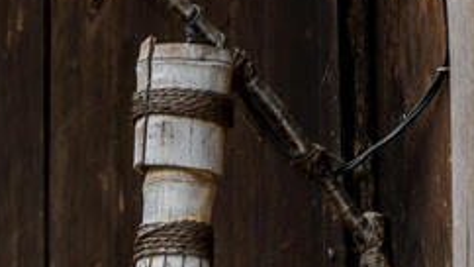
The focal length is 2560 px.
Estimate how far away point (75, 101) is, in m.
2.41
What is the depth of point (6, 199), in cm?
244.8
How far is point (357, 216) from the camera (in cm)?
209.1
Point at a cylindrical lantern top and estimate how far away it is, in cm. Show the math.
Pixel: (183, 106)
Edge pixels: (179, 167), (185, 44)
Span in pixels = sqrt((185 - 179)^2 + (167 - 44)^2) = 123 px
True span ≈ 9.5 cm
Depth = focal length * true span / span in pixels = 2560 * 9.5 / 123 = 197.7 cm
